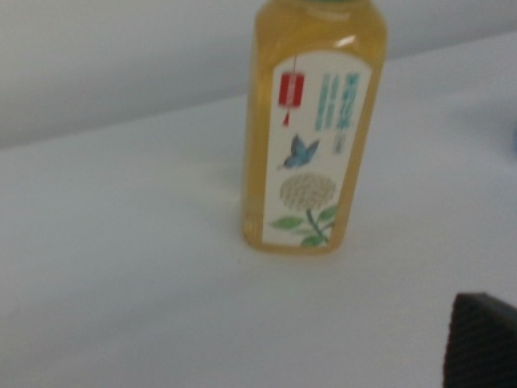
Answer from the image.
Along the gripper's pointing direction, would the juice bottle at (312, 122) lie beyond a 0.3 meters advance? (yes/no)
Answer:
No.
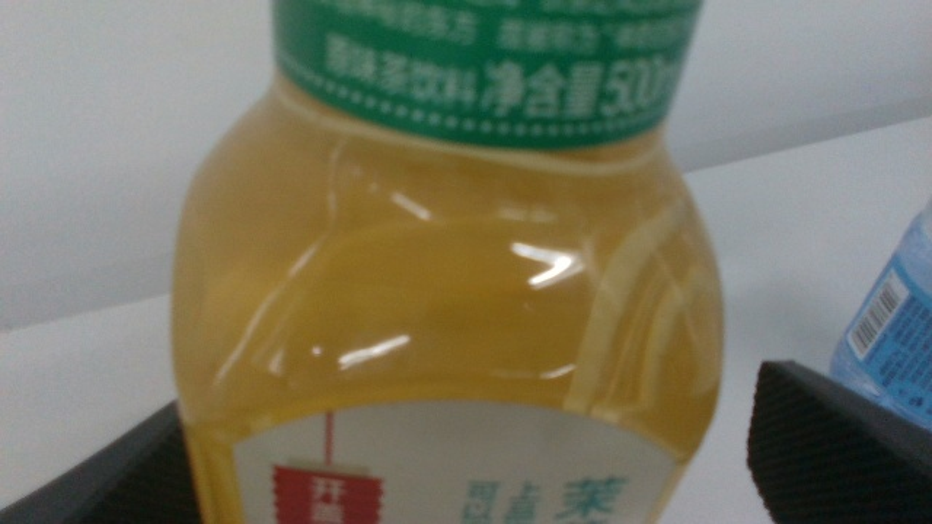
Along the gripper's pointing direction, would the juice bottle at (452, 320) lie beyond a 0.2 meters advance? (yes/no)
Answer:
No.
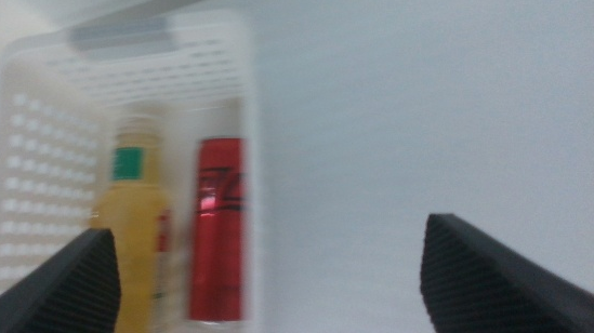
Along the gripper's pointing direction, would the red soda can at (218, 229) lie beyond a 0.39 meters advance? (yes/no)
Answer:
No.
